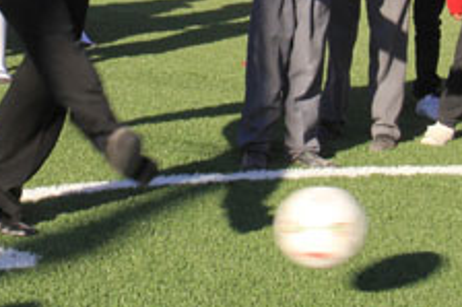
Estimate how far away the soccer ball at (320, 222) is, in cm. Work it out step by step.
Edge pixels: (272, 227), (368, 227)
Real span ≈ 30.7 cm
Apparent span = 368 − 272 = 96 px
Focal length ≈ 1410 px
Depth = focal length × real span / apparent span = 1410 × 30.7 / 96 = 450.9 cm
